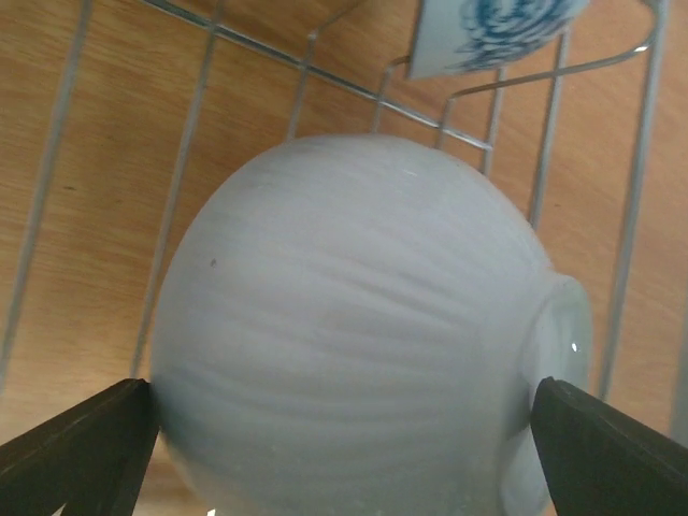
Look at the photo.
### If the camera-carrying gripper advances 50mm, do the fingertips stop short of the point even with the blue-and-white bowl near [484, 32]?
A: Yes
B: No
B

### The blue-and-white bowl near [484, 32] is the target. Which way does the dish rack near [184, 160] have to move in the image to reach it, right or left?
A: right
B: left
A

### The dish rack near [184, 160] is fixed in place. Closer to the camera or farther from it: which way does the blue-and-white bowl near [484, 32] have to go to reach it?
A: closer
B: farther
B

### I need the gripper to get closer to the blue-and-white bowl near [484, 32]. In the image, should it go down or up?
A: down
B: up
B

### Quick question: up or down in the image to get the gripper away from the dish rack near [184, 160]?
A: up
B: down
B

